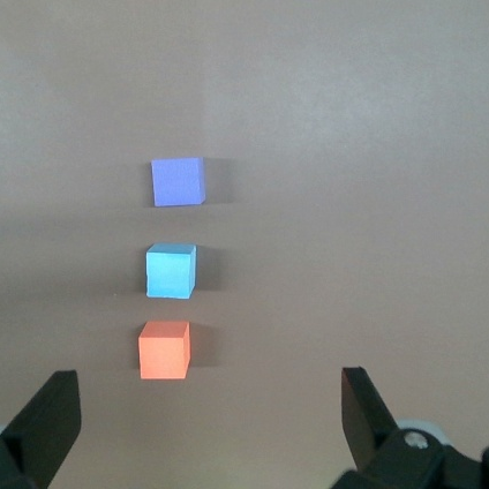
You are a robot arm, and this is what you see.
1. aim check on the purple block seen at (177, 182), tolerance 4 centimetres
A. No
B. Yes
A
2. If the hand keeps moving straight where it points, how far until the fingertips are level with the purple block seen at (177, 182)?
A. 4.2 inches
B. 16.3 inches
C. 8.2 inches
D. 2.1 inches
B
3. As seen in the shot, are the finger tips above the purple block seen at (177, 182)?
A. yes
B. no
B
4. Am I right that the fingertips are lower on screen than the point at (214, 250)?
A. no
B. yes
B
